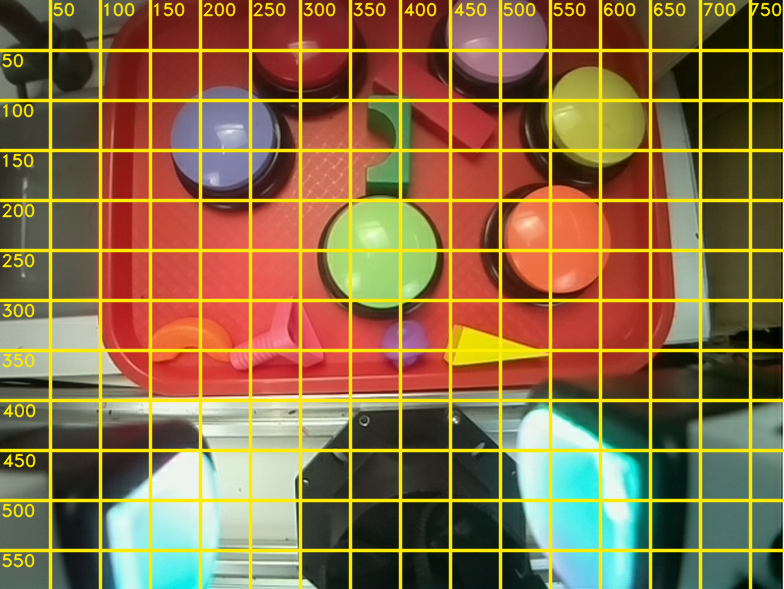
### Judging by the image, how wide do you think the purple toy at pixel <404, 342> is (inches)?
Looks like 1.2 in.

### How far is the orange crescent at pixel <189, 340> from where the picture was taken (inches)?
It's 10.7 in away.

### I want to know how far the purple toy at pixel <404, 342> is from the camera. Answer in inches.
I'd say 10.5 in.

